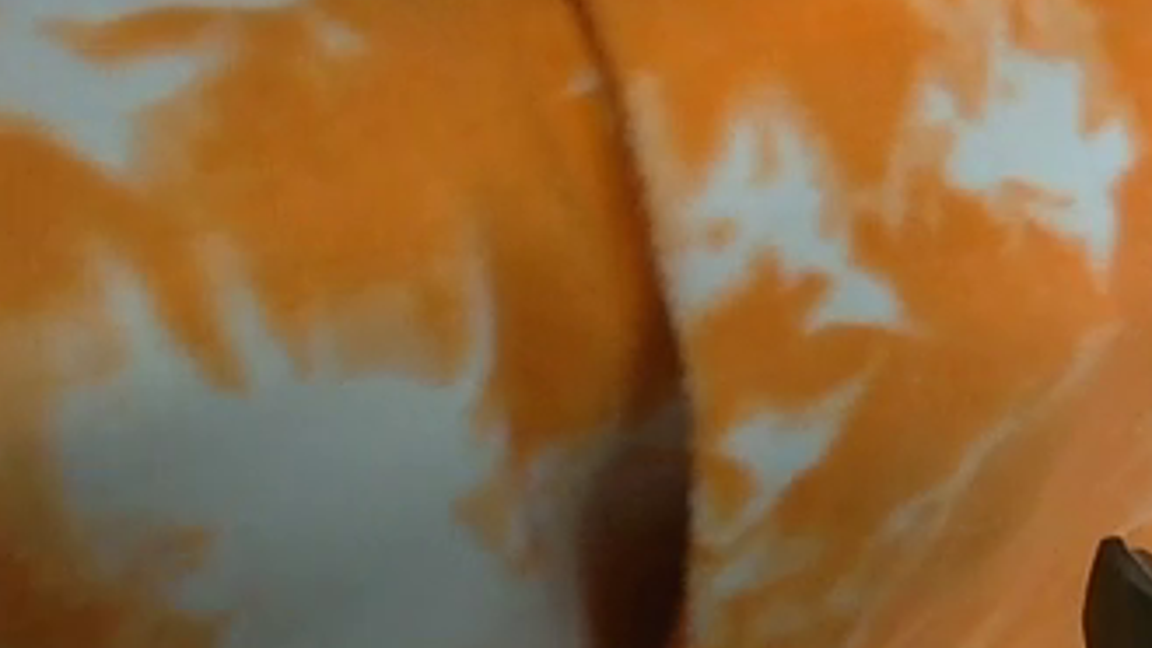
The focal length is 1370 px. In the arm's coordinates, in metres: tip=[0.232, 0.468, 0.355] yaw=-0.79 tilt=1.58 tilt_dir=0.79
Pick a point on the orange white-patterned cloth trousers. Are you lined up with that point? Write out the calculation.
Orange white-patterned cloth trousers: at (772, 352)
Going straight down, the gripper lands at: (712, 580)
Gap right in the image ~ -0.011 m (measured in the arm's xy plane; from this camera angle, the point appears right of the landing spot)
Gap up in the image ~ -0.018 m (measured in the arm's xy plane; from this camera angle, the point appears above the landing spot)
Image right, in the arm's axes = (cos(yaw), sin(yaw)) = (cos(-0.79), sin(-0.79)) = (0.704, -0.710)
Image up, in the arm's axes = (-sin(yaw), cos(yaw)) = (0.710, 0.704)
Move = gap right * image right + gap up * image up = -0.011 * (0.704, -0.710) + (-0.018) * (0.710, 0.704) = (-0.021, -0.005) m
Goal = tip + move = (0.232, 0.468) + (-0.021, -0.005) = (0.211, 0.463) m
Length of the move = sqrt((-0.021)**2 + (-0.005)**2) = 0.022 m
Lined up (within 0.02 m)? 0.022 >= 0.02, so no
